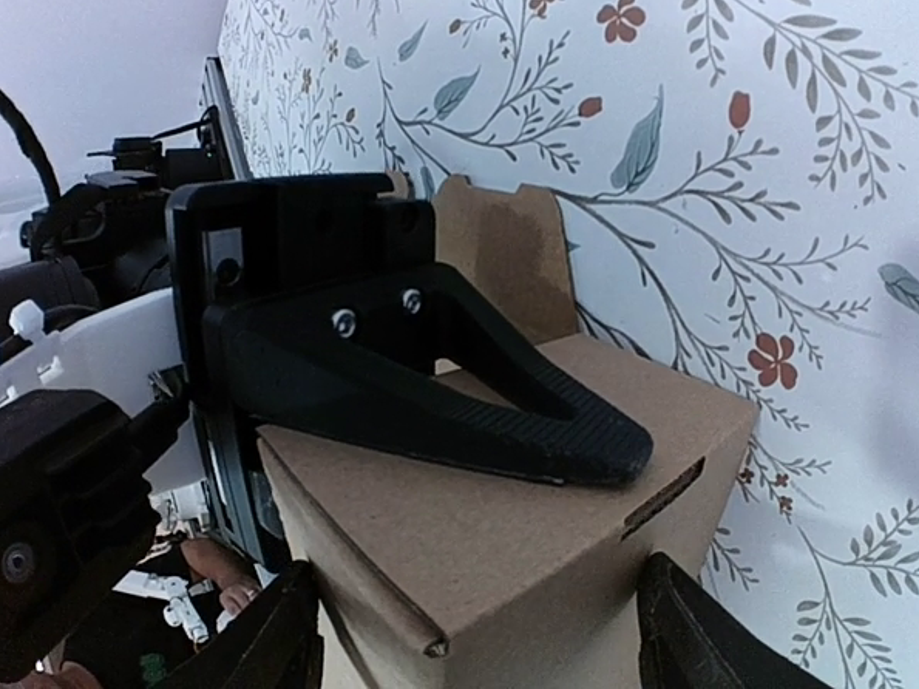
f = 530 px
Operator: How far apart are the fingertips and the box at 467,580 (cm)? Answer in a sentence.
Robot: The straight-line distance between the gripper tips and the box at 467,580 is 2.6 cm.
